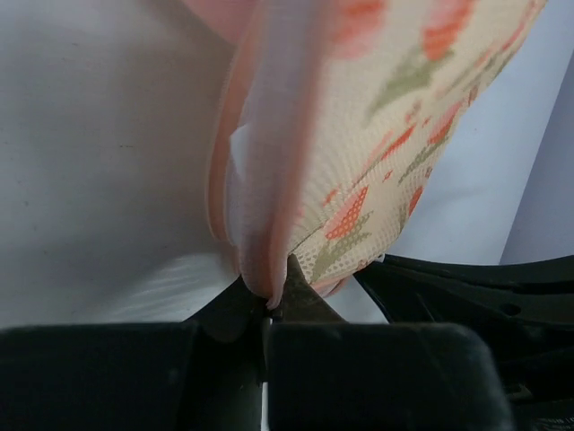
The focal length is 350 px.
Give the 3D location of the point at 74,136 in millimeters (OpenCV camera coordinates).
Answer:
(-67, -26, 108)

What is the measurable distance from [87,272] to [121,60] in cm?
7.3

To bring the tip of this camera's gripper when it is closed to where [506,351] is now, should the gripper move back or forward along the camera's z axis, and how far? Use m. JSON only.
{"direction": "forward", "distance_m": 0.024}

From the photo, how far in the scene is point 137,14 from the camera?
10.9 cm

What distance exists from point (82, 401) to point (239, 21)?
13.5cm

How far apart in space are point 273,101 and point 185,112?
1.78 inches

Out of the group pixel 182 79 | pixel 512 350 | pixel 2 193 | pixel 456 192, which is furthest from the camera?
pixel 456 192

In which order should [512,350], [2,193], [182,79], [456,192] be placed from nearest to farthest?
[2,193] < [182,79] < [512,350] < [456,192]

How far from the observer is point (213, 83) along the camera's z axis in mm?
134

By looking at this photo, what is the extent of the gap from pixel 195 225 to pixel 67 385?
12.1 cm

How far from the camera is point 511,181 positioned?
48.1cm

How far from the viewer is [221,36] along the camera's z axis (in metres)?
0.130

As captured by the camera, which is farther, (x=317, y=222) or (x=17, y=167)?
(x=317, y=222)

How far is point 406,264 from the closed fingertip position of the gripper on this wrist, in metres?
0.088

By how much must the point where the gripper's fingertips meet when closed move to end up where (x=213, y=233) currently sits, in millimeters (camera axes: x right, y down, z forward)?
(-28, -11, 7)

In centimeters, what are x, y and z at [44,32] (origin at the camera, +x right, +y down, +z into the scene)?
(-6.7, -5.1, 9.5)

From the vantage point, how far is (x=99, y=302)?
0.130 meters

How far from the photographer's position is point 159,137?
126 millimetres

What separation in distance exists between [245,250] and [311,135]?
4.2 centimetres

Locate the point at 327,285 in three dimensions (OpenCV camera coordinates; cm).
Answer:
(1.9, 3.3, 17.8)

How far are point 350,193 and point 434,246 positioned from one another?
0.794 feet

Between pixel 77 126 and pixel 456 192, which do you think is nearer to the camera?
pixel 77 126

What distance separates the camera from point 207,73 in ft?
0.430

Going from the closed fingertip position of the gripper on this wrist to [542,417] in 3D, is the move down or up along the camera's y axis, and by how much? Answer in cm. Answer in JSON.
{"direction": "down", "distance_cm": 7.8}

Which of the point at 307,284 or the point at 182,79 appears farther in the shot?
the point at 182,79

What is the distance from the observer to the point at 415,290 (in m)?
0.192

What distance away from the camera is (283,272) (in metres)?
0.113
